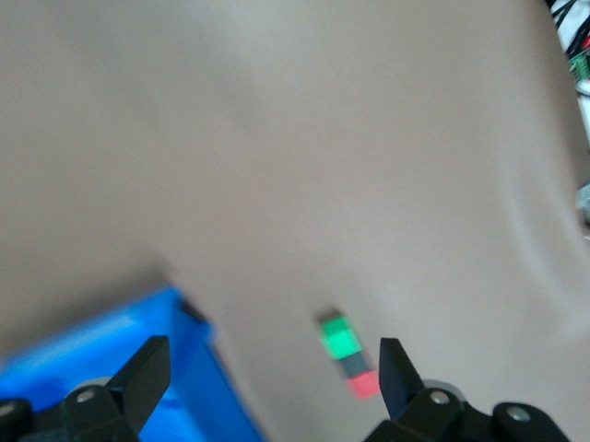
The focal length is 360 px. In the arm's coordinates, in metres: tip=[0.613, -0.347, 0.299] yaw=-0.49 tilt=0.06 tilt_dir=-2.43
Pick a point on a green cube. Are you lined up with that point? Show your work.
Green cube: at (341, 338)
Where the gripper would land: (295, 239)
Gap right in the image ≈ 0.061 m
Gap up in the image ≈ -0.141 m
Image right, in the arm's axes = (cos(yaw), sin(yaw)) = (cos(-0.49), sin(-0.49)) = (0.882, -0.471)
Image up, in the arm's axes = (-sin(yaw), cos(yaw)) = (0.471, 0.882)
Move = gap right × image right + gap up × image up = 0.061 × (0.882, -0.471) + (-0.141) × (0.471, 0.882) = (-0.013, -0.153) m
New position = tip + move = (0.613, -0.347) + (-0.013, -0.153) = (0.600, -0.500) m
Distance to move = √((-0.013)² + (-0.153)²) = 0.154 m
Lined up (within 0.02 m)? 0.154 ≥ 0.02, so no
